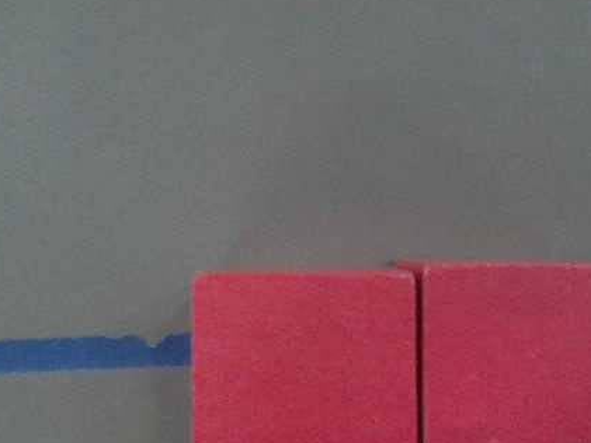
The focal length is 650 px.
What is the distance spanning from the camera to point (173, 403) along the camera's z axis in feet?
0.64

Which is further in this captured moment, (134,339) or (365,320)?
(134,339)

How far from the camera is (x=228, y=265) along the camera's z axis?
0.20 meters

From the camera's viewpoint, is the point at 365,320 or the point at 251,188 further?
the point at 251,188

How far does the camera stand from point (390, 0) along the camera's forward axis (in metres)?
0.20

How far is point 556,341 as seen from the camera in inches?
5.80

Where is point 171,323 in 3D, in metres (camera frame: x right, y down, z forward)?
(-0.037, 0.031, 0.196)

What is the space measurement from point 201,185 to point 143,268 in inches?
1.20

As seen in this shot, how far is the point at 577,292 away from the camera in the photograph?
0.15 m

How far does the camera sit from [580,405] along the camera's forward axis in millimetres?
147

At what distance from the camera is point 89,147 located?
7.79 inches

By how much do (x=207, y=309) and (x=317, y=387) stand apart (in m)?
0.03

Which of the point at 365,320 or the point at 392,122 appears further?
the point at 392,122

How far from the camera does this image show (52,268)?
19.6 cm

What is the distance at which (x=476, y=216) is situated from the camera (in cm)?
19.8

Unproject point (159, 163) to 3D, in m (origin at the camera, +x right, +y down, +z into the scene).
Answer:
(-0.041, -0.018, 0.198)

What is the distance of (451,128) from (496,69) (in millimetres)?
23

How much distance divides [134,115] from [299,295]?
0.283 ft

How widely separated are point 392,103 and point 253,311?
87 mm

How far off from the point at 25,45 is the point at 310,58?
0.09 metres

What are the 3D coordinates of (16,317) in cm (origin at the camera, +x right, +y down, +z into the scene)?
(-8.4, 2.9, 19.5)
